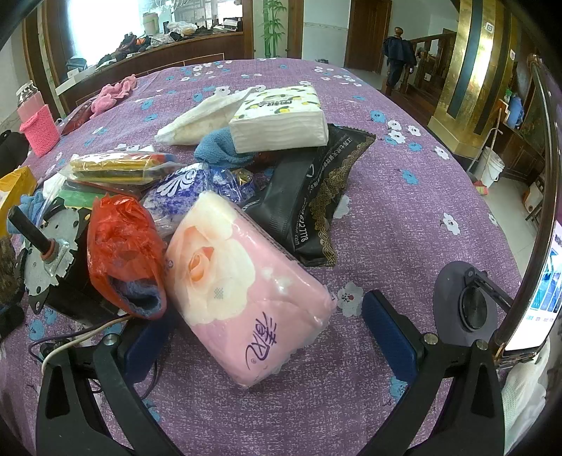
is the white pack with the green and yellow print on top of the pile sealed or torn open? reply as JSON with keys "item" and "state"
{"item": "white printed pack", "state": "sealed"}

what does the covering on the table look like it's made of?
It looks like purple fabric with a flower pattern.

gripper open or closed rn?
open, jaws apart

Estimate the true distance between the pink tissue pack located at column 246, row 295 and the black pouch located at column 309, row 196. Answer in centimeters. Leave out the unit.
7.2

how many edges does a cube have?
A cube has 12 edges.

